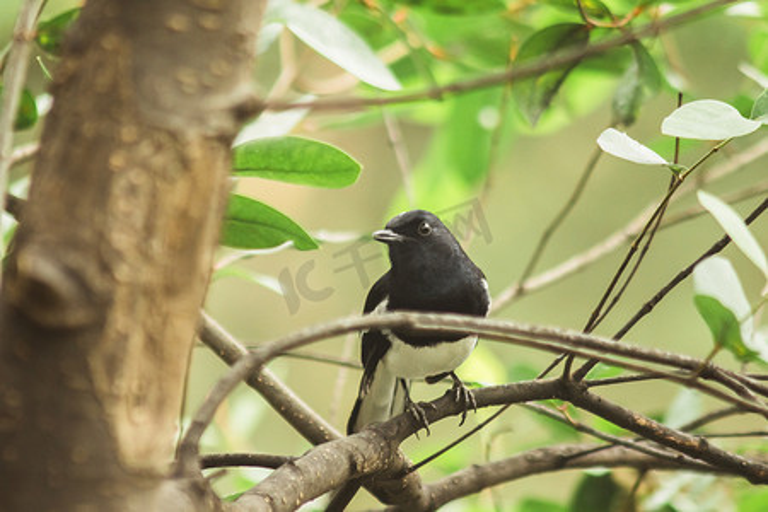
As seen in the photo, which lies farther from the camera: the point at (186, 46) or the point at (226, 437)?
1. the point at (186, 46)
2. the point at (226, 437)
2
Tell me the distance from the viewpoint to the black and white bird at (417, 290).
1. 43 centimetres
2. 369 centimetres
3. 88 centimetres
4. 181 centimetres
3
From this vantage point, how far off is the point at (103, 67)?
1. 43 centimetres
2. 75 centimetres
1
